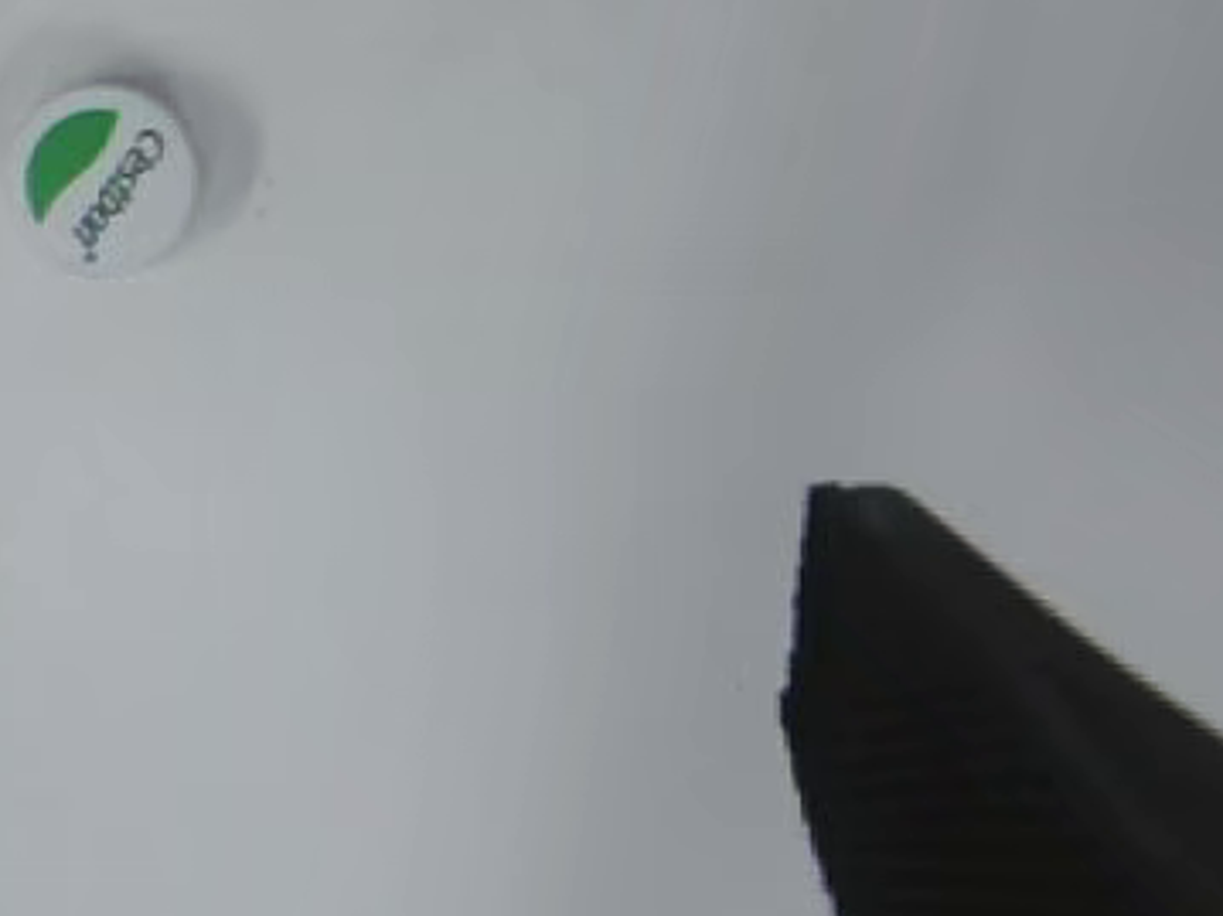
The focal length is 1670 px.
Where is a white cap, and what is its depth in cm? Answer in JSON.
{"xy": [103, 158], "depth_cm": 26.1}
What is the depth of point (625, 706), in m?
0.289
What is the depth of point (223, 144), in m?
0.274
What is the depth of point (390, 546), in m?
0.284
